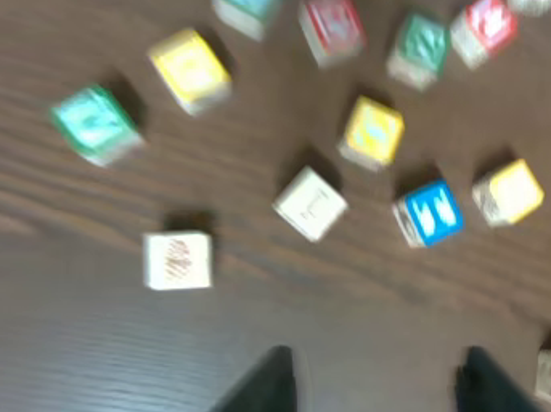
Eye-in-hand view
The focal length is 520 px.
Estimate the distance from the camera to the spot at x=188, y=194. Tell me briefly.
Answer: 13.2 in or so.
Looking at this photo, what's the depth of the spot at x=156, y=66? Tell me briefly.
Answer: Looks like 13.4 in.
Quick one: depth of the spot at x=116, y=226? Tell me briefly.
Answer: Roughly 13.1 in from the viewpoint.
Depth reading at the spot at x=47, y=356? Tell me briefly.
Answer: 12.7 in, roughly.
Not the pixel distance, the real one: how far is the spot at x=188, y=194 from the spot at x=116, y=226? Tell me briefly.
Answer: roughly 1.8 in
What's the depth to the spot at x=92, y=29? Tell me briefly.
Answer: Roughly 13.4 in.
